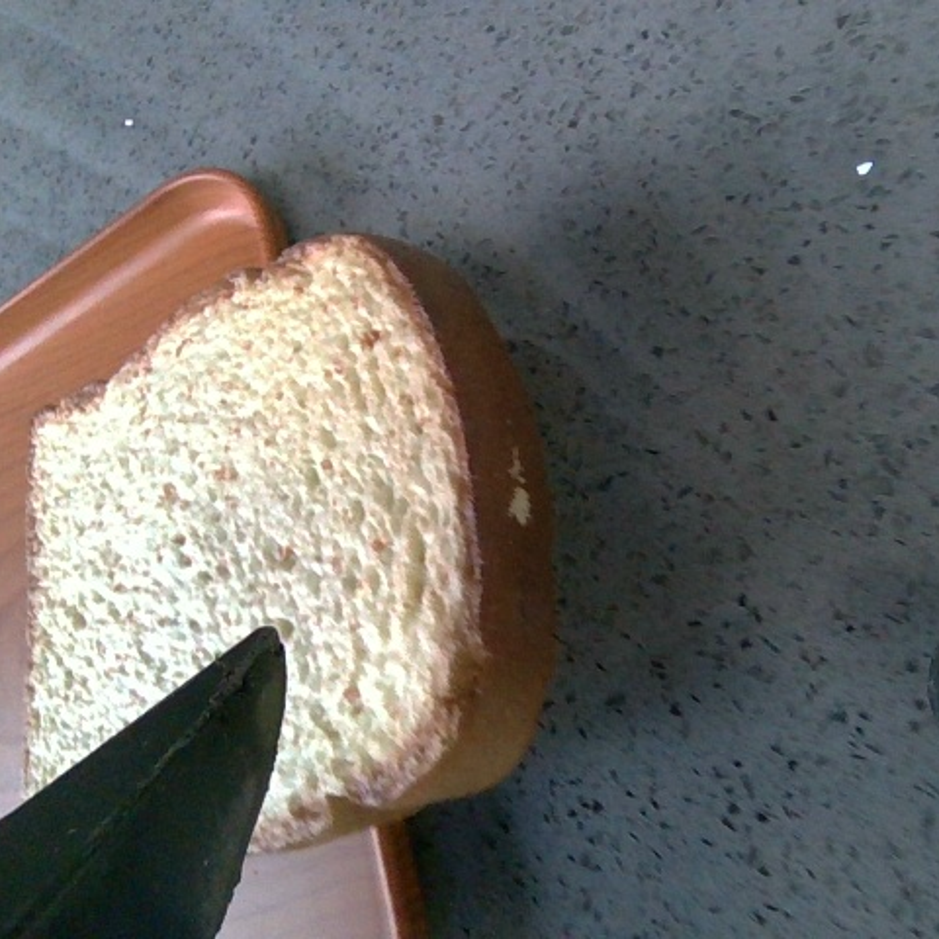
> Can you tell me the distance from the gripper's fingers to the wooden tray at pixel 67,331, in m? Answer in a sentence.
Right now, the wooden tray at pixel 67,331 is 0.210 m from the gripper tips.
